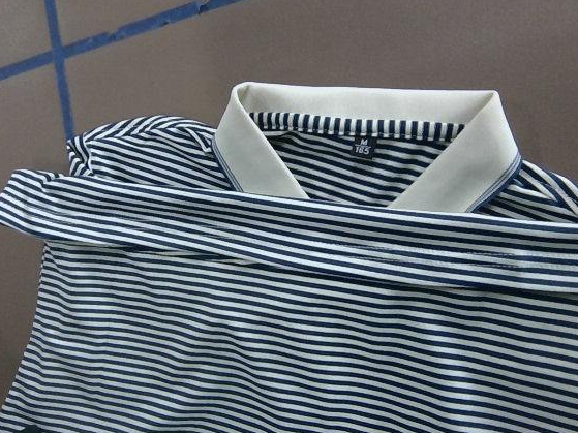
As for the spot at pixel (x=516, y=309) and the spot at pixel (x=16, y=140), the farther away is the spot at pixel (x=16, y=140).
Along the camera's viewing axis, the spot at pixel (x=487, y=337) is 10.7 inches out.
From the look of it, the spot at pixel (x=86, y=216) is 13.4 inches from the camera.
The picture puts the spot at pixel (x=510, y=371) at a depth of 10.5 inches.
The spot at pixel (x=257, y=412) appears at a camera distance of 12.3 inches.
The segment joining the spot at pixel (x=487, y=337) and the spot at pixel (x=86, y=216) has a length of 10.8 inches.
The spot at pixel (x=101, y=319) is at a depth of 13.6 inches.
